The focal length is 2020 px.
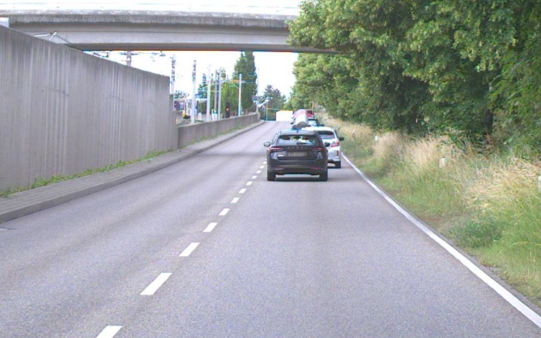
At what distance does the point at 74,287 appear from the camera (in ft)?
64.7

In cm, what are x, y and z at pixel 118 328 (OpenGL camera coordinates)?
(-119, -123, -1575)

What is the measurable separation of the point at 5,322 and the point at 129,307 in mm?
1722

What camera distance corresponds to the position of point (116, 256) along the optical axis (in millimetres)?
24909

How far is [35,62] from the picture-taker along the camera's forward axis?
137ft

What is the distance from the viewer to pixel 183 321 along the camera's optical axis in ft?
53.7

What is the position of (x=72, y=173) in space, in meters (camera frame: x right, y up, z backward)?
(-4.75, -0.10, -48.53)

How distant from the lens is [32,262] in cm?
2366

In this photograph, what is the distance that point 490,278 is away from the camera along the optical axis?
21.3m

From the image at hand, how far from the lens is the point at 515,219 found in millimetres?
25761

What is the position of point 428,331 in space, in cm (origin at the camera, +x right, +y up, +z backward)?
(124, -126, -1571)

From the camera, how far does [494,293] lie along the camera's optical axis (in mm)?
19519

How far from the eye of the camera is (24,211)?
33981 millimetres
